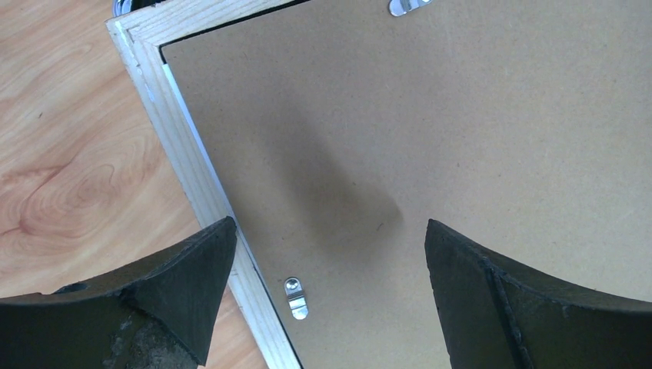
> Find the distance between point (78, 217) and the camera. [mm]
I'd say 194 millimeters.
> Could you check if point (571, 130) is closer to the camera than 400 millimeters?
yes
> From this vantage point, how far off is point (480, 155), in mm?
Looks like 175 millimeters.
